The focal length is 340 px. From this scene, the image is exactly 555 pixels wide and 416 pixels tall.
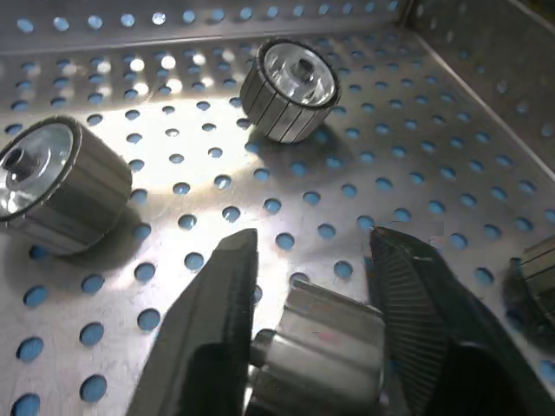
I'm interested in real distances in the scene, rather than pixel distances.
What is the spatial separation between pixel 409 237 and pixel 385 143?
57mm

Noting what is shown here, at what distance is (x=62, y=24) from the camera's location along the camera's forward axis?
157mm

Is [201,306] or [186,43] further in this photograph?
[186,43]

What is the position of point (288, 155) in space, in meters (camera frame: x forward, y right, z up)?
(0.143, 0.003, 0.022)

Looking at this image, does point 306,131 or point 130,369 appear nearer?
point 130,369

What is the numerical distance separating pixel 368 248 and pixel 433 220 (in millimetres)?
31

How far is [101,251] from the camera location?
112 mm

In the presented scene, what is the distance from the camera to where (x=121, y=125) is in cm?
14.3

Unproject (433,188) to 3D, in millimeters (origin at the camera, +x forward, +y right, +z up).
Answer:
(140, 62, 8)

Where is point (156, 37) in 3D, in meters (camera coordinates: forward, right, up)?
(0.175, -0.065, 0.088)

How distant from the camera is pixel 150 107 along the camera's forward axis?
5.94 inches

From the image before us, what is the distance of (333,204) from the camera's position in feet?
0.429

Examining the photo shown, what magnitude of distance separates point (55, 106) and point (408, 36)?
19.5cm

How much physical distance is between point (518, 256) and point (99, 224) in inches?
5.65

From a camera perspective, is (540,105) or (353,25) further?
(353,25)

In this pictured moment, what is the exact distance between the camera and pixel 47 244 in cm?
9.7

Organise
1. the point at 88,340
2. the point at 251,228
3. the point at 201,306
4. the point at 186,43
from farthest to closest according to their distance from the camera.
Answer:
the point at 186,43, the point at 251,228, the point at 88,340, the point at 201,306

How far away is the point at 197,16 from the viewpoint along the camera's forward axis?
0.565 feet

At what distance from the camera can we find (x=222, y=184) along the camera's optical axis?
5.20 inches

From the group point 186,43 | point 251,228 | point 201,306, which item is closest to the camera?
point 201,306

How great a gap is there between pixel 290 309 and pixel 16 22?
0.568 feet

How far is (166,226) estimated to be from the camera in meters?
0.119

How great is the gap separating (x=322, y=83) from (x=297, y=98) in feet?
0.050
